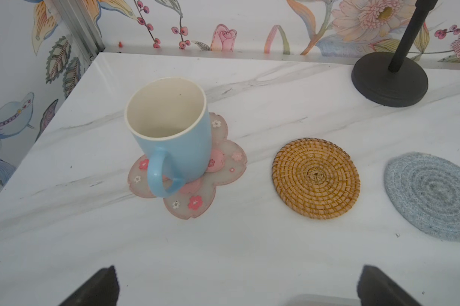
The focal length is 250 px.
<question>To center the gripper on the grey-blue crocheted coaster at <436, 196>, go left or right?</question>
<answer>right</answer>
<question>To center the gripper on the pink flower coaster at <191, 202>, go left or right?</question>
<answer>left</answer>
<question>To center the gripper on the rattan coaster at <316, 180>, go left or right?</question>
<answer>right</answer>
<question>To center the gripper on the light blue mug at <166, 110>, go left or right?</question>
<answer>left</answer>
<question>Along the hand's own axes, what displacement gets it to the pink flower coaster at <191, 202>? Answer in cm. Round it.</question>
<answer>left: 5 centimeters, down: 12 centimeters, forward: 18 centimeters</answer>
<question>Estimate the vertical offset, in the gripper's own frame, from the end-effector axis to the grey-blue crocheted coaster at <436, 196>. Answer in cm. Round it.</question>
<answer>down: 10 centimeters</answer>
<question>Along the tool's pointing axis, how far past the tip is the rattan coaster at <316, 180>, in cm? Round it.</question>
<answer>around 20 centimeters</answer>
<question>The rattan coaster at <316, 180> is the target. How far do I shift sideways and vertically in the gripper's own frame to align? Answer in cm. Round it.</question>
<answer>right: 10 centimeters, down: 10 centimeters</answer>
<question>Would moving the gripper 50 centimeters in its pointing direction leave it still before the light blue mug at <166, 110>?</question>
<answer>no</answer>
